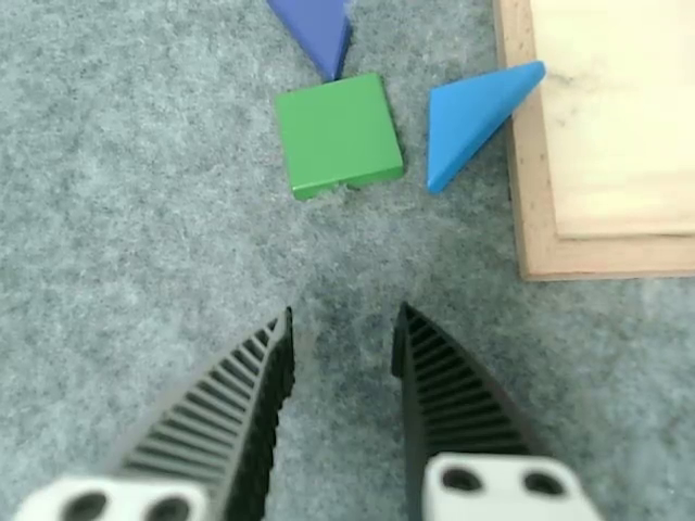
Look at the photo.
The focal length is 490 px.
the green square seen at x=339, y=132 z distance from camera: 0.154 m
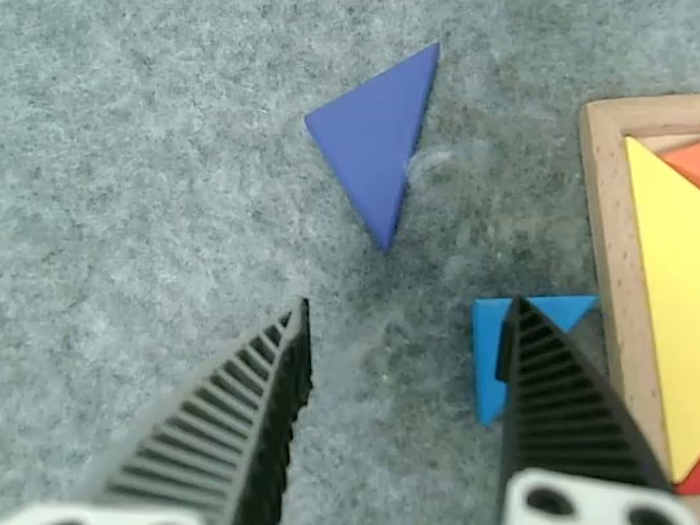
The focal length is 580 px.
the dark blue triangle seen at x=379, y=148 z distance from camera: 0.172 m
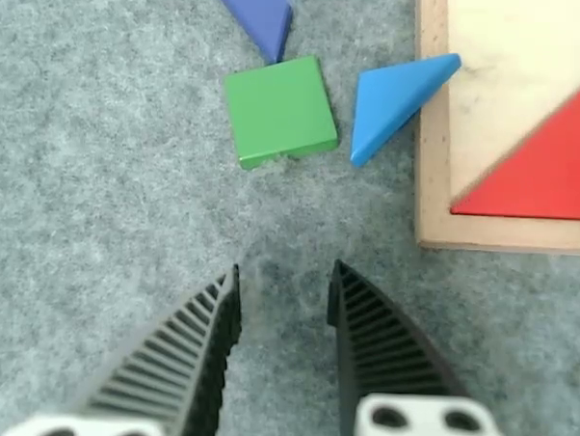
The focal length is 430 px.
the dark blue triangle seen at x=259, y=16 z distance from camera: 0.165 m
